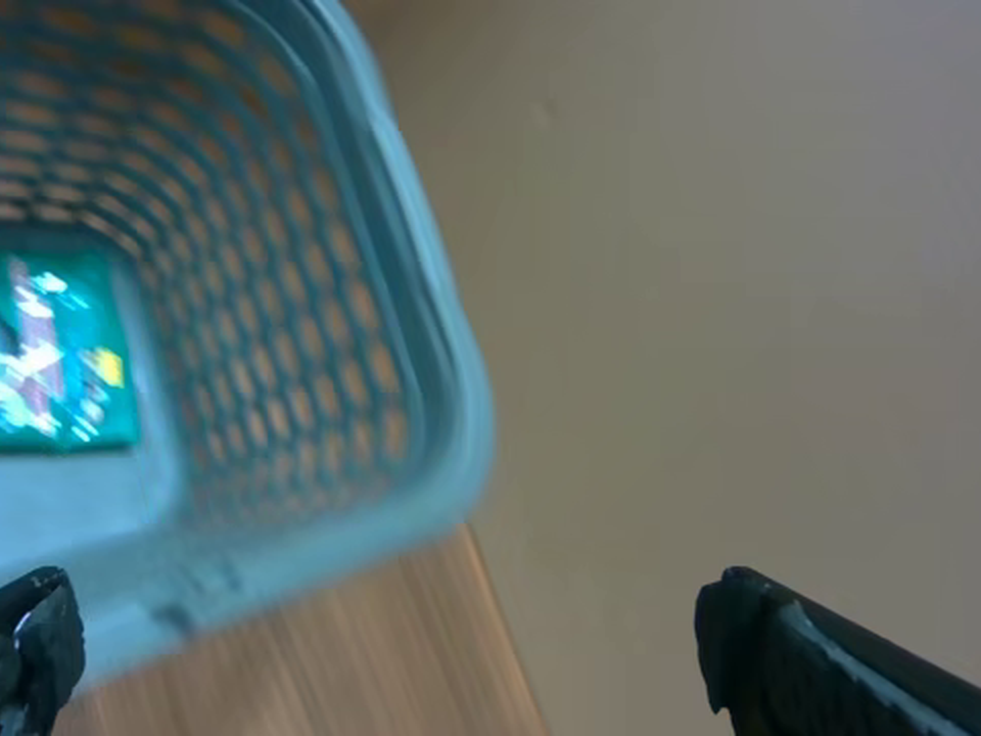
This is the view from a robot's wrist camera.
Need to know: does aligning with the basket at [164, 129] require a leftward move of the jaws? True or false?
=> true
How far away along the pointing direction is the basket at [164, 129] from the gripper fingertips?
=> Around 35.9 cm forward.
